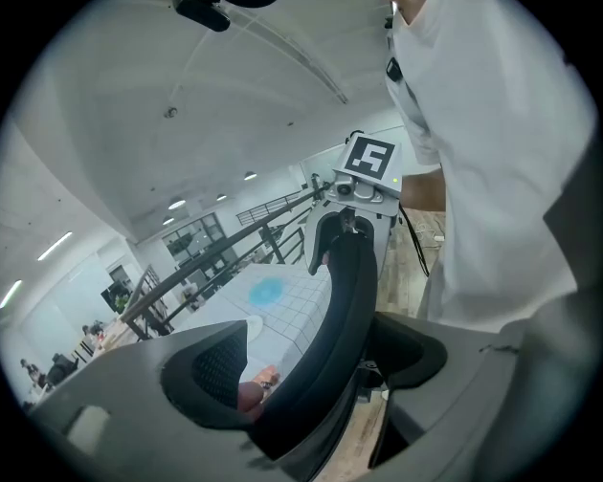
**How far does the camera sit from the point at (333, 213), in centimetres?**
approx. 20.4 cm

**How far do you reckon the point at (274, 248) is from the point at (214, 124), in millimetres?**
approx. 3573 mm

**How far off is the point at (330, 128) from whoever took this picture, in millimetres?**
approx. 4381 mm

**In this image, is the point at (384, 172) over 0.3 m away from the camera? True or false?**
false

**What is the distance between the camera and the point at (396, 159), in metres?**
approx. 0.151 m

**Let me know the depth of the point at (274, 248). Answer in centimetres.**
approx. 181.8 cm

